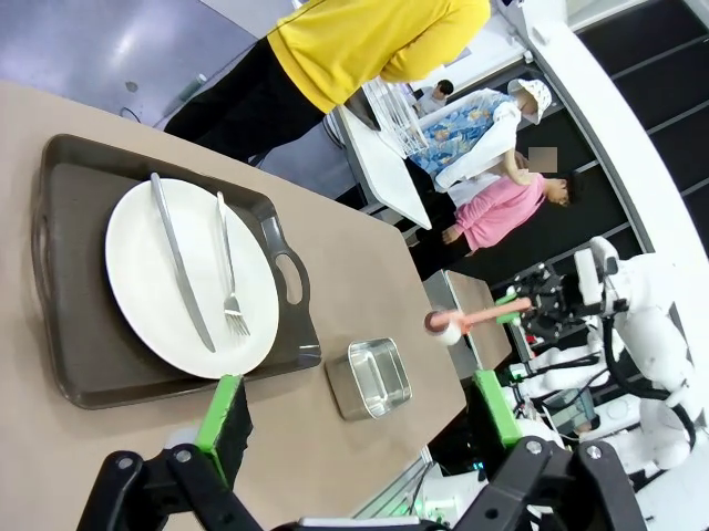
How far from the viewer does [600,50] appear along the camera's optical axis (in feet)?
9.71

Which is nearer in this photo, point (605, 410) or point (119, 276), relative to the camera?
point (119, 276)

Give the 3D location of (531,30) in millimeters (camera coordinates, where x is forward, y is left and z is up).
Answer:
(3139, -1723, 2339)

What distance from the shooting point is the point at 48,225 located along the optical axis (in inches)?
12.31

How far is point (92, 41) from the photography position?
1403 millimetres

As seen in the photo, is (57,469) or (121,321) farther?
(121,321)

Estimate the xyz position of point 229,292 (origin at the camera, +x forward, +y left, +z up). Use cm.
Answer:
(49.9, 15.8, -2.7)

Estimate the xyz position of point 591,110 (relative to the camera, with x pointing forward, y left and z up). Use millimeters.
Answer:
(3070, -2206, 1501)

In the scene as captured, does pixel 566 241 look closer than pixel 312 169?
No

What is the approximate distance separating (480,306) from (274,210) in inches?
81.76

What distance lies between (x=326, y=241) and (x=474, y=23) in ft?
2.33

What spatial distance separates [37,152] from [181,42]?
2224 mm

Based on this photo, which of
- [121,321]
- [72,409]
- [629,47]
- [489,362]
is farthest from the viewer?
[629,47]

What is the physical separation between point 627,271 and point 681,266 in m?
3.29

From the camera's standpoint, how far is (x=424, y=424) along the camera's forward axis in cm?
84.3

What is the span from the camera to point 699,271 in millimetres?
2626

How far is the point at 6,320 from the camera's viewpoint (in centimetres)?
24.9

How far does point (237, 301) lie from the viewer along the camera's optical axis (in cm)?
50.6

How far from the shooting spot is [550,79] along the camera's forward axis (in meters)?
3.27

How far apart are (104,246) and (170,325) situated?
0.366 ft

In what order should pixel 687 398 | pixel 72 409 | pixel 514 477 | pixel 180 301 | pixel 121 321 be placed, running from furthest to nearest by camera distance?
1. pixel 687 398
2. pixel 180 301
3. pixel 121 321
4. pixel 72 409
5. pixel 514 477

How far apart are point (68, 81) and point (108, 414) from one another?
164.5 centimetres

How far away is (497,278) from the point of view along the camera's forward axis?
13.290ft
